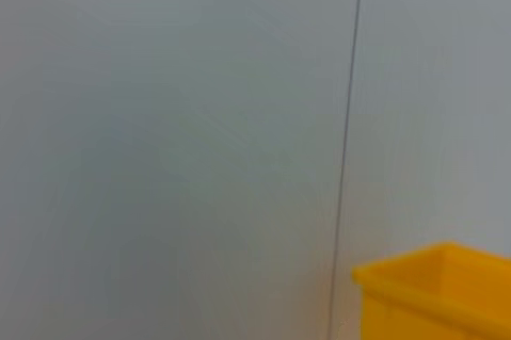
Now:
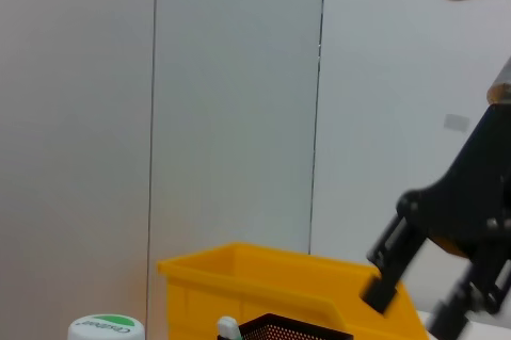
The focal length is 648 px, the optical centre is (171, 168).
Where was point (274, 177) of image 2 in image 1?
[487, 156]
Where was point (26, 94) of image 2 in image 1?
[207, 67]
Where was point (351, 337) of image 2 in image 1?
out of view
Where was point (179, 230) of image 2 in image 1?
[373, 224]
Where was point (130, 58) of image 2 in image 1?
[330, 16]
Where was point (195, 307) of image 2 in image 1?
[400, 331]
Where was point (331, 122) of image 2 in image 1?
out of view
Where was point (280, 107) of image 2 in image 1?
[501, 69]
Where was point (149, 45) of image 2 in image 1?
out of view
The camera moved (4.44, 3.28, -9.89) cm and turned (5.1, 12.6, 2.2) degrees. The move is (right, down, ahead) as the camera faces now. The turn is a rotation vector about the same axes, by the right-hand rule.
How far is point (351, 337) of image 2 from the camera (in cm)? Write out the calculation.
In image 1: out of view, so can't triangulate
Estimated depth ≈ 46.1 cm
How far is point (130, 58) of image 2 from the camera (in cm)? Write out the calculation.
In image 1: (330, 16)
Lens distortion: small
Corrected for the turn = (330, 16) rotated by (-5.1, -12.6, -2.2) degrees = (178, 76)
Disparity in x = 178 - 130 = 48 px
Pixels from centre = 178 - 171 = 7 px
Depth = (focal length · move right - pixels from centre · move ahead) / disparity = (648 · 4.44 - 7 · (-9.89)) / 48 = (2877.12 - (-69.23)) / 48 = 2946.35 / 48 = 61.4 cm
